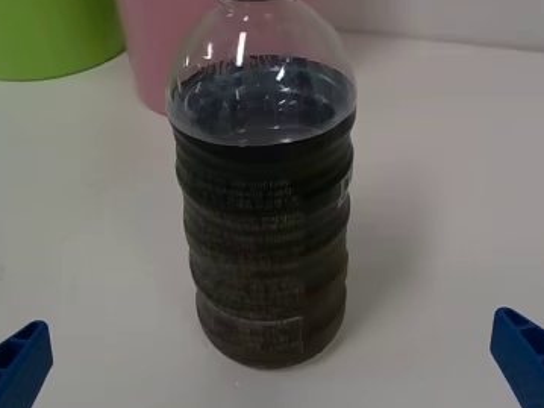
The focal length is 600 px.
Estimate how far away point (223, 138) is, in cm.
19.5
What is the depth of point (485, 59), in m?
0.498
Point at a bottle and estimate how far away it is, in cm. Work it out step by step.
Location: (264, 160)
Edges: (175, 138), (350, 138)
Apparent size = 350 − 175 = 175 px
True size ≈ 6.2 cm
Distance = focal length × true size ÷ apparent size = 600 × 6.2 ÷ 175 = 21.3 cm
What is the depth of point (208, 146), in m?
0.199
